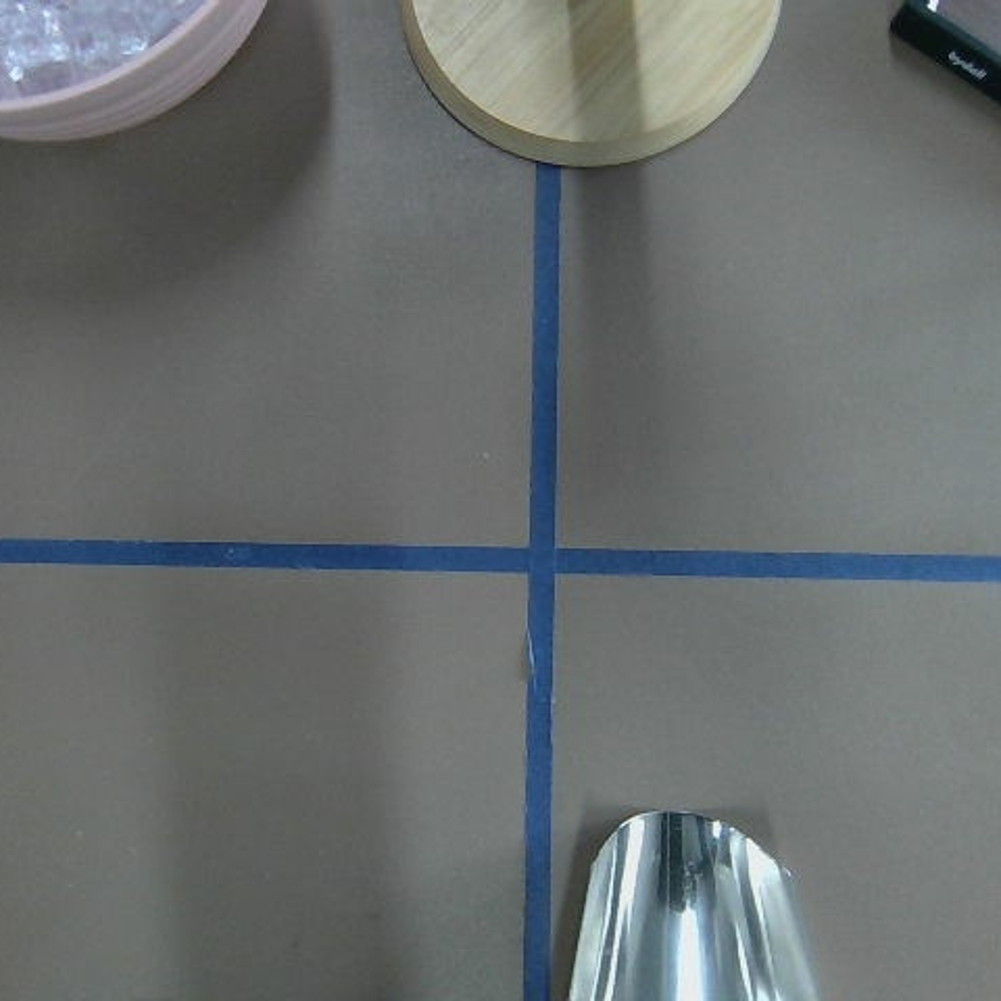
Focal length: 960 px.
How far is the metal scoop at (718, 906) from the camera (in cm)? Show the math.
Actual size ≈ 7.5 cm
Edge pixels: (587, 906), (795, 906)
Size in pixels = 795 − 587 = 208 px
Distance from the camera = focal length × actual size / size in pixels = 960 × 7.5 / 208 = 34.6 cm
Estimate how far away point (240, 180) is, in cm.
39.6
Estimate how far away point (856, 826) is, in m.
0.362
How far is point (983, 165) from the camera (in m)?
0.374
